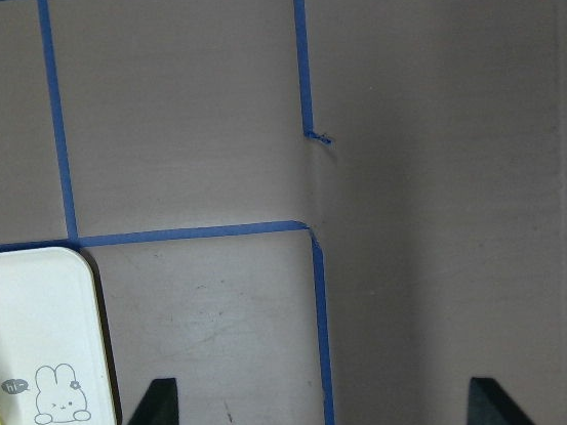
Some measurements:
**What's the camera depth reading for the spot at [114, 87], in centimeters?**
45.6

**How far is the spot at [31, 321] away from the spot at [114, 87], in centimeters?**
25.0

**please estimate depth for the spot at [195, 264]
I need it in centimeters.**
47.3

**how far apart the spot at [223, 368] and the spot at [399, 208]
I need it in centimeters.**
23.9

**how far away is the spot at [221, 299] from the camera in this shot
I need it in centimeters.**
47.6

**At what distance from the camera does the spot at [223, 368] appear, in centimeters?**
48.3

